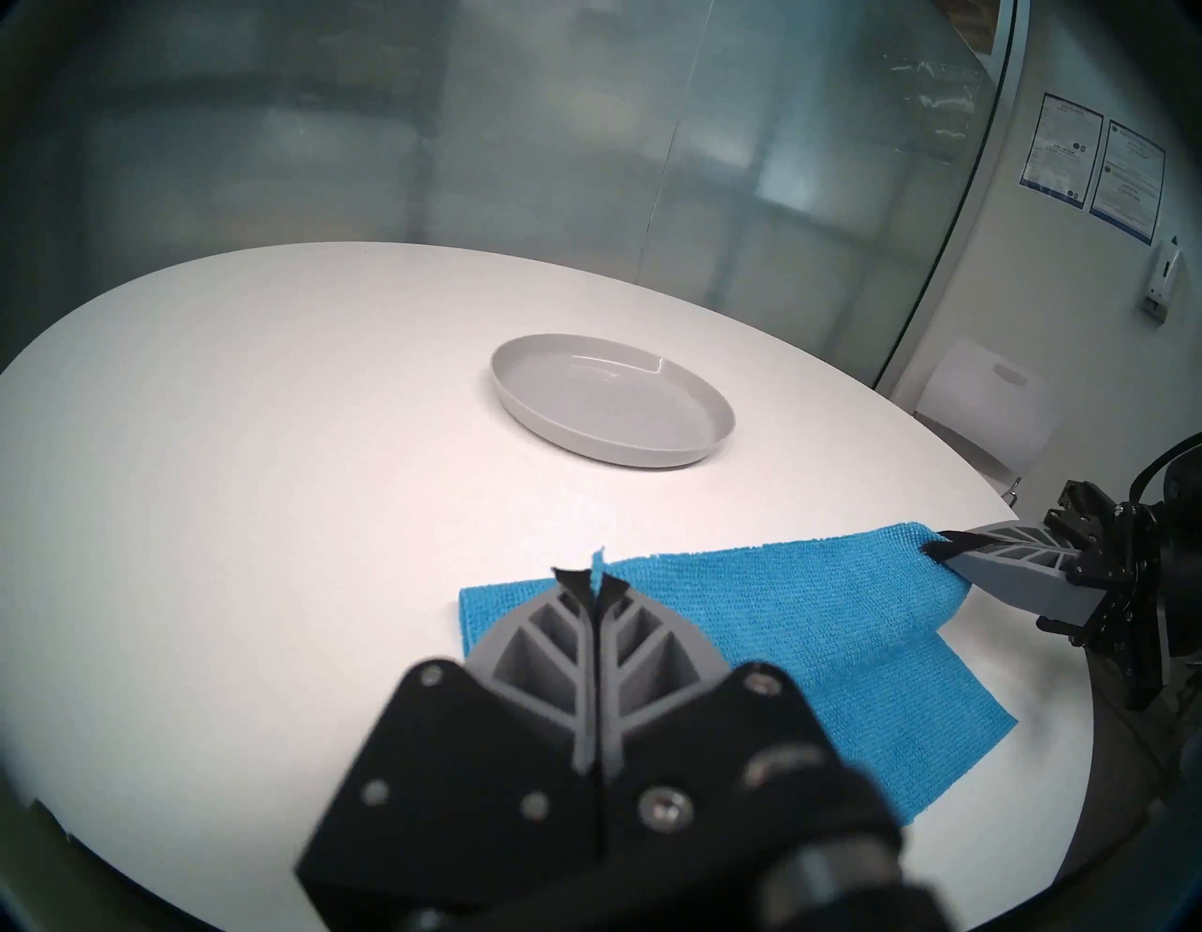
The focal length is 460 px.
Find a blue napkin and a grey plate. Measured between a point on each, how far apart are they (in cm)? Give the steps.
Blue napkin: pixel (845, 613), depth ≈ 18.1 cm
Grey plate: pixel (615, 402), depth ≈ 35.4 cm
Offset in the image plane ≈ 14.1 cm
Depth offset = 35.4 - 18.1 = 17.3 cm
Distance = √(offset in the image plane² + depth offset²) = √(14.1² + 17.3²) = 22.3 cm
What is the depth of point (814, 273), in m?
1.26
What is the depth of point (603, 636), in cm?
9.5
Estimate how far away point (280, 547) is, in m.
0.17
